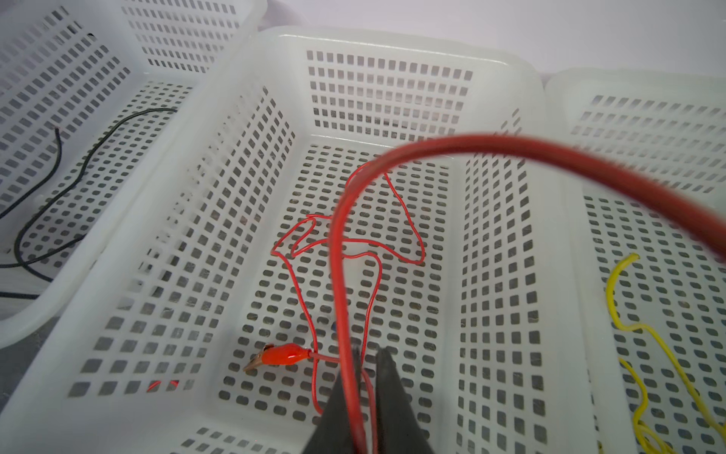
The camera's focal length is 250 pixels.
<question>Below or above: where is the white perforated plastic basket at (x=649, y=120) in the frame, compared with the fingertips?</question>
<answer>Above</answer>
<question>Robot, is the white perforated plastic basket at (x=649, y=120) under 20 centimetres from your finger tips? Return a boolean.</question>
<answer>False</answer>
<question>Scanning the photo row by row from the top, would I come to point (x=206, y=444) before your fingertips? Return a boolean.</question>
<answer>False</answer>
